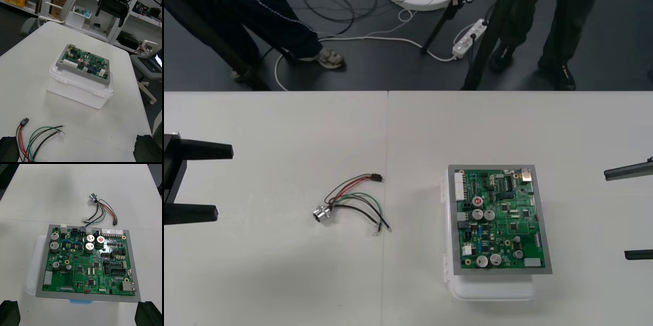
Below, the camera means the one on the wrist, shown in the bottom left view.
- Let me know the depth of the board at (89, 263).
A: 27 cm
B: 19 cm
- A
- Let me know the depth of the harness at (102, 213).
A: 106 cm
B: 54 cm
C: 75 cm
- B
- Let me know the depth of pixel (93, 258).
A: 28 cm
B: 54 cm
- A
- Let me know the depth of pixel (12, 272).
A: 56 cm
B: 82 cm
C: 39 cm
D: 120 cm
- C
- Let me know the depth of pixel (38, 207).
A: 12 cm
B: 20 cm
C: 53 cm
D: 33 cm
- C
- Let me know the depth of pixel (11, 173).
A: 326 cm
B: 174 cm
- B
